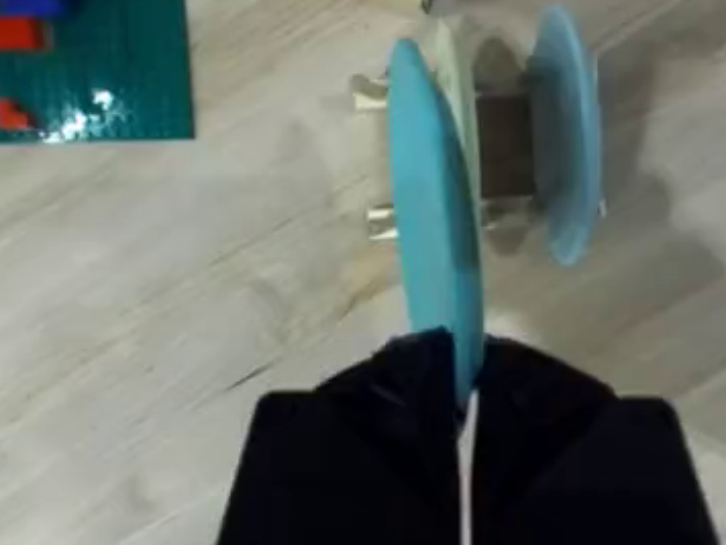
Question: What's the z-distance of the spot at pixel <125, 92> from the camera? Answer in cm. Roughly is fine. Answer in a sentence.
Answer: The range from the camera to the spot at pixel <125, 92> is 44 centimeters.

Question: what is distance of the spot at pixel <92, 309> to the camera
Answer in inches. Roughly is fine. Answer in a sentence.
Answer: Looking through the camera, the spot at pixel <92, 309> is about 18 inches away.

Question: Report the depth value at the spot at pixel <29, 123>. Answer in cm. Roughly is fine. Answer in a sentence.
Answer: The distance from the camera to the spot at pixel <29, 123> is 45 centimeters.

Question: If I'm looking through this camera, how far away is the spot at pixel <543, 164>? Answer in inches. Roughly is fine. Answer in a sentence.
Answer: The spot at pixel <543, 164> is at a depth of 14 inches.

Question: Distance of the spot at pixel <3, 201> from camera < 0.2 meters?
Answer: No

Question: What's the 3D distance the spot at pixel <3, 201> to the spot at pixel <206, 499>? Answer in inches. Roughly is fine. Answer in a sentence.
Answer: The vector from the spot at pixel <3, 201> to the spot at pixel <206, 499> has a length of 8 inches.

